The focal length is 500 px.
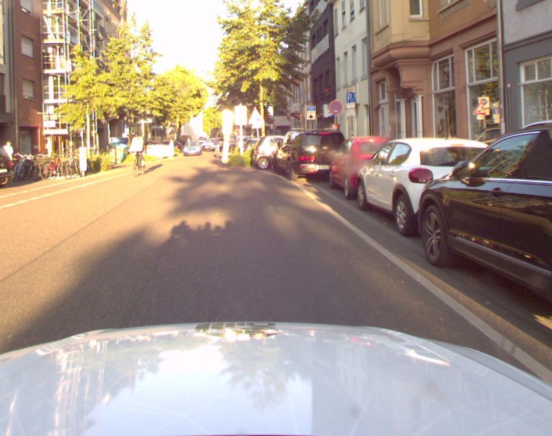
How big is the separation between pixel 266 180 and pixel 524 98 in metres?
8.11

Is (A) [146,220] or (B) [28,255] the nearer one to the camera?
(B) [28,255]

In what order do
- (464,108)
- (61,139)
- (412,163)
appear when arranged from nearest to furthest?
(412,163), (464,108), (61,139)

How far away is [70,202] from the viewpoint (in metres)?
12.5

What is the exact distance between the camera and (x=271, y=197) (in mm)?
12520

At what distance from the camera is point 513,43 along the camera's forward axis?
12.0m

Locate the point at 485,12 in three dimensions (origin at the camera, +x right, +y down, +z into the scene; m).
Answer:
(5.60, -5.51, 13.26)

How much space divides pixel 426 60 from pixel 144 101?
24274 millimetres

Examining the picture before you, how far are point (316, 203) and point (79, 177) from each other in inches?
548

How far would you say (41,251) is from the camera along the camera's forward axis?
22.4ft

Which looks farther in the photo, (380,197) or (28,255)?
(380,197)

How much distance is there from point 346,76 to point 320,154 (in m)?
15.9

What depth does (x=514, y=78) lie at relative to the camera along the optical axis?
1229 cm

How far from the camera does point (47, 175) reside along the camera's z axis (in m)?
20.3

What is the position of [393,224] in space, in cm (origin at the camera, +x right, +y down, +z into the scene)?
(194, 5, 877)

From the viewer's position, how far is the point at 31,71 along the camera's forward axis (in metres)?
30.0

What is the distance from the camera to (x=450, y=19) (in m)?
15.3

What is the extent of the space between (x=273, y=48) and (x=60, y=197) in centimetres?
1699

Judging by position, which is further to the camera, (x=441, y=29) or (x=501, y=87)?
(x=441, y=29)

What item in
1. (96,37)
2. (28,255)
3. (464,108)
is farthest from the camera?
(96,37)

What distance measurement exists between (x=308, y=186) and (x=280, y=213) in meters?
5.42

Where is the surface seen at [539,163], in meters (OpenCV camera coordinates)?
(2.10, -0.46, 4.20)

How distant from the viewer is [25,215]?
10.5 m
